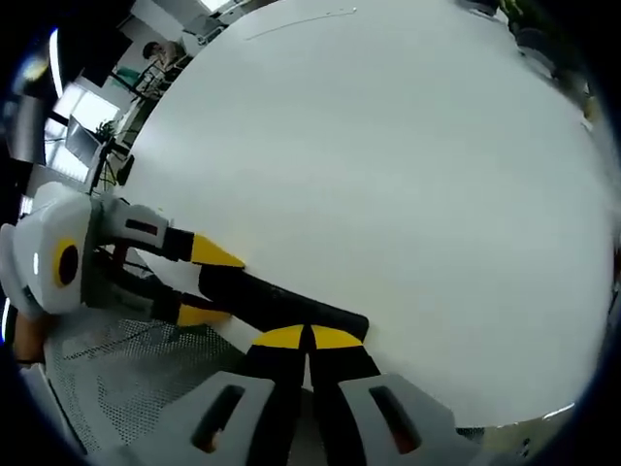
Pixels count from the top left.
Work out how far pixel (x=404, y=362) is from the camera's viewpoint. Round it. It's roughly 4 in from the lens.
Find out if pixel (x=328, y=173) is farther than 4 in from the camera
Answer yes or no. yes
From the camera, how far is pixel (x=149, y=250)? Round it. Its depth is about 5 in.
